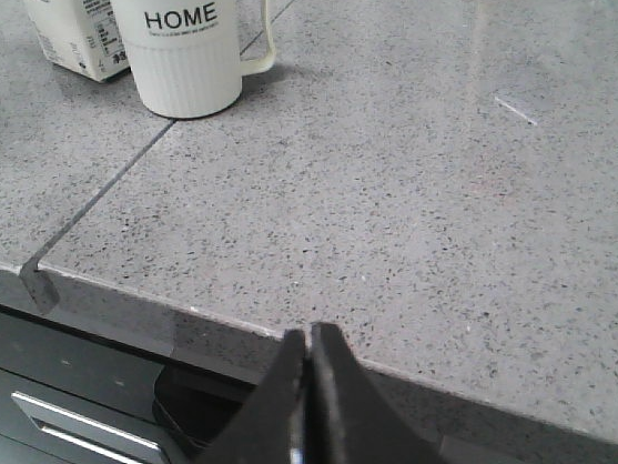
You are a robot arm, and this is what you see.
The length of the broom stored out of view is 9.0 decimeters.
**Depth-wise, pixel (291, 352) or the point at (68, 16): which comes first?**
pixel (291, 352)

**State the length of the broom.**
The broom is 9.0 decimeters long.

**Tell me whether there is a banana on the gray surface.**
No, there is no banana on the gray surface.

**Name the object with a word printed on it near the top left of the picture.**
A cream-colored mug.

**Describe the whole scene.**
A speckled gray stone-like surface fills most of the view, with a seam running across its left side. A cream-colored mug with dark lettering stands near the top left, beside a partly visible pale boxy object. Dark gripper parts show at the bottom, in front of the surface's edge.

